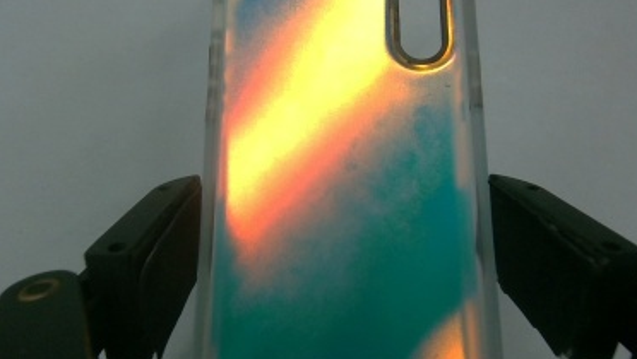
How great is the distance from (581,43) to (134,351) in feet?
0.66

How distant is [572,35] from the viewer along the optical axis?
16.7cm

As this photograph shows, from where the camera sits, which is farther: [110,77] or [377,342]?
[110,77]

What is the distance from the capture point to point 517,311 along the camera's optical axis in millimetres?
119

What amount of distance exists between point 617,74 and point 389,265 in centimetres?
15.2

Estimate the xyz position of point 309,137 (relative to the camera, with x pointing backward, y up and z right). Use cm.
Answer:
(-8.7, 1.0, -0.2)

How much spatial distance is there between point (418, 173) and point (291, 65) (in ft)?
0.13

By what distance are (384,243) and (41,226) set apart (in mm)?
119

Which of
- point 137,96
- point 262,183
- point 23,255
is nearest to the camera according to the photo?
point 262,183

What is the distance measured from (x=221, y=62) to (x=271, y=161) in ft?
0.09

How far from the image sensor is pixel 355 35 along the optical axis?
0.09 meters

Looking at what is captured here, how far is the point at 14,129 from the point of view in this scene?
0.444 feet

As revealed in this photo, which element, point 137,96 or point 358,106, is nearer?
point 358,106

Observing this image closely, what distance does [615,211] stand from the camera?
0.14 metres

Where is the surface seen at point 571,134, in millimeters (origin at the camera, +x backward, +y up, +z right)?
(-151, 18, 101)

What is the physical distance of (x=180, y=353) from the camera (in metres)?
0.11

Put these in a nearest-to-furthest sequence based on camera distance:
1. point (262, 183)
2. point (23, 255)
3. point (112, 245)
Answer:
point (112, 245)
point (262, 183)
point (23, 255)

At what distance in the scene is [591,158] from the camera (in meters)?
0.15

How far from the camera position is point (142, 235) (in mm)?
67

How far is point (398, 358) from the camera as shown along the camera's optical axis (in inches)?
3.12

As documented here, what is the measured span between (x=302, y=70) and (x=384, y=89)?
20 millimetres

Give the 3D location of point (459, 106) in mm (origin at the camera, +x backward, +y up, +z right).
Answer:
(-89, 17, 34)

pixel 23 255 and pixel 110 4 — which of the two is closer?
pixel 23 255
